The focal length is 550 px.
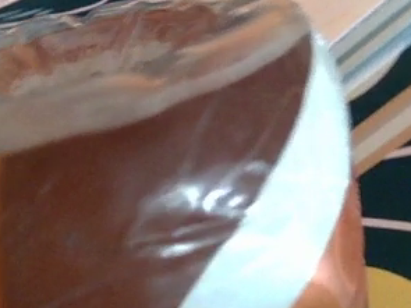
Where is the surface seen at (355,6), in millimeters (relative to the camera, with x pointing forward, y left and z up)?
(541, -143, 142)

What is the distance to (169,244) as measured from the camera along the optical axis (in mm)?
57

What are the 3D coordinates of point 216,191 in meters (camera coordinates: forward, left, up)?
(0.060, -0.001, -0.004)

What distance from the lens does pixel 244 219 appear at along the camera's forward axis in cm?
6.1

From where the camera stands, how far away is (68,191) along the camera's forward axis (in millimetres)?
56

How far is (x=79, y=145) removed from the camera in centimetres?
5.8

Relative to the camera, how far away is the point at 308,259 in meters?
0.066

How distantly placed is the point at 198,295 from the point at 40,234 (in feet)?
0.058

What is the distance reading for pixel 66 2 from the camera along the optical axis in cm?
33.9

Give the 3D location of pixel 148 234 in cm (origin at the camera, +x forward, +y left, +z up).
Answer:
(5.7, 0.6, -0.8)

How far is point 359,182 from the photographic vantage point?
0.596 meters

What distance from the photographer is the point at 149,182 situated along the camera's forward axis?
0.058 metres

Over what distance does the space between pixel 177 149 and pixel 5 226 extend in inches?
0.78

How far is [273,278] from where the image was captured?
63 mm

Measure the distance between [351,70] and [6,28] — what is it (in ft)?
1.258
